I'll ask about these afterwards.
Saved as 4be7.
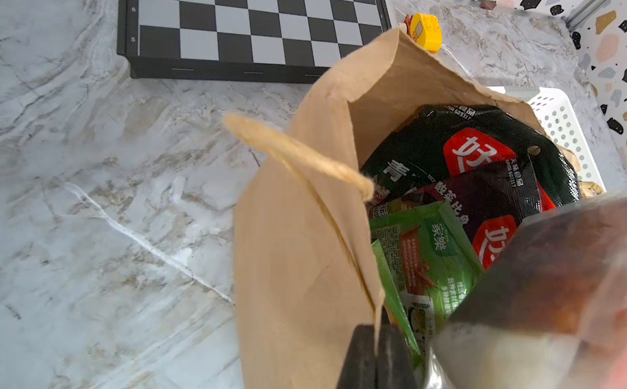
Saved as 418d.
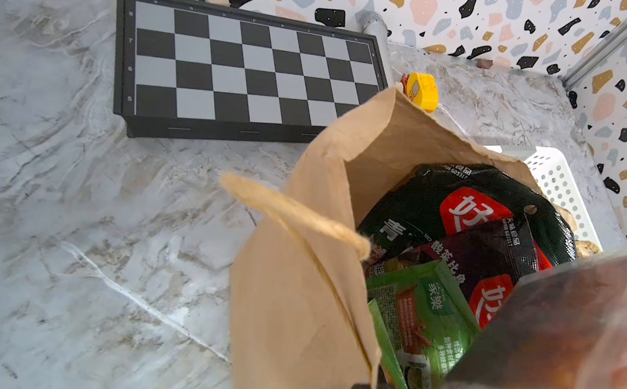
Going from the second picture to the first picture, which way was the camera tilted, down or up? Down.
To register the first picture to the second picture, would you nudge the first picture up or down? Down.
